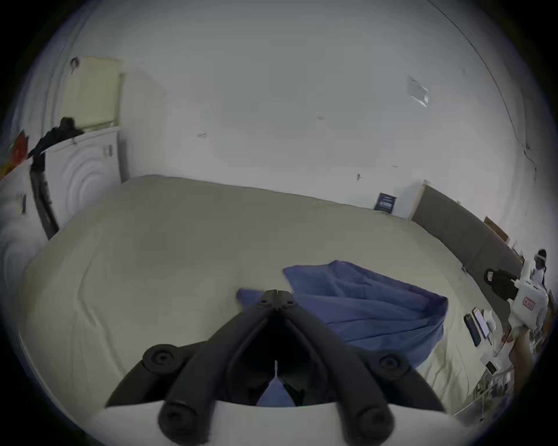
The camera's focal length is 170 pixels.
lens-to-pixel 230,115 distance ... 29.1 inches
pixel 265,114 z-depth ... 29.6 inches
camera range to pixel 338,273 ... 16.0 inches
